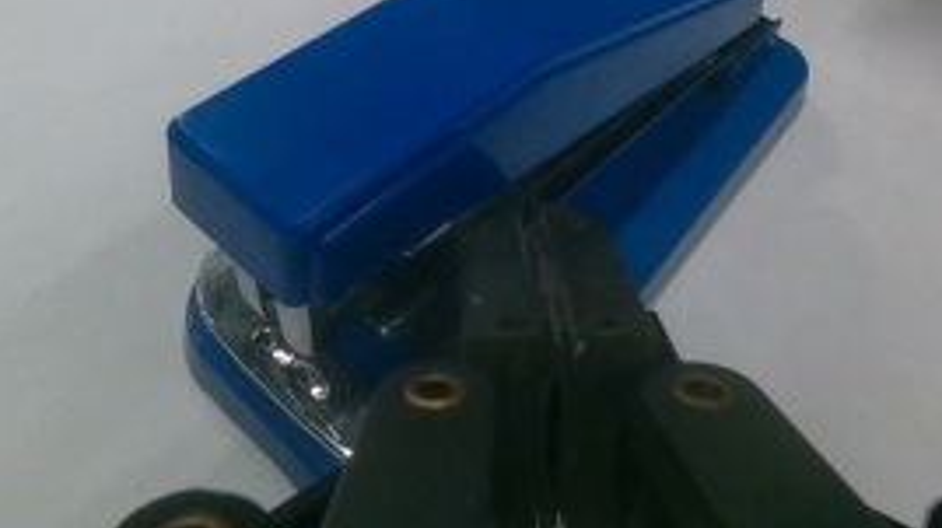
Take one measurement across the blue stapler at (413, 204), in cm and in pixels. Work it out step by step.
Actual size ≈ 12.0 cm
Opposite edges: (186, 330), (762, 11)
Apparent size = sqrt((762 - 186)^2 + (330 - 11)^2) = 658 px
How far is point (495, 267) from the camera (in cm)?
8.6
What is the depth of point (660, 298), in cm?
13.7
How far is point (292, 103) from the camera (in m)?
0.083
